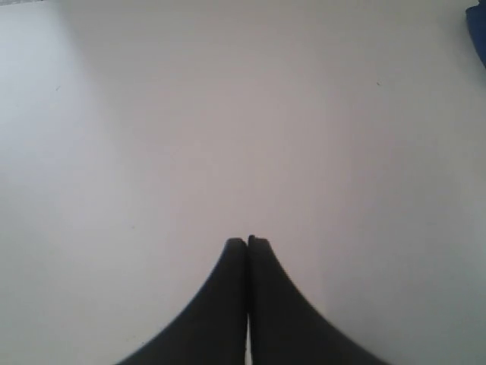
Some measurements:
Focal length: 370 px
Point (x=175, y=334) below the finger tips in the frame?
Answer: yes
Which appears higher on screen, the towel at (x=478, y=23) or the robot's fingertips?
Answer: the towel at (x=478, y=23)
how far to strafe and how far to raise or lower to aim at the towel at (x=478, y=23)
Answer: right by 0.264 m; up by 0.073 m
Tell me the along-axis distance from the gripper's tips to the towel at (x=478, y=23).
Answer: 0.351 m
